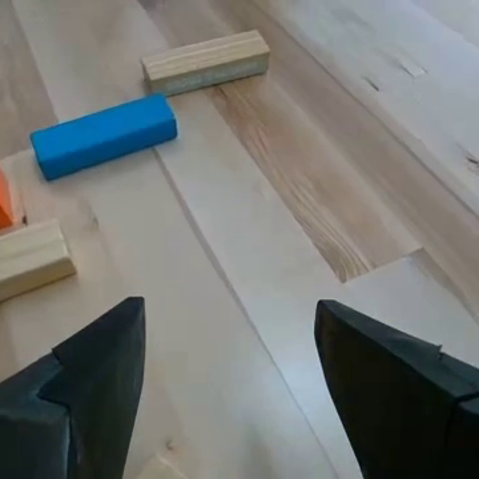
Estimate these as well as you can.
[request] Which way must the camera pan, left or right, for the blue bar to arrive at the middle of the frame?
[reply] Left.
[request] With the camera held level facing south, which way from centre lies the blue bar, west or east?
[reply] East.
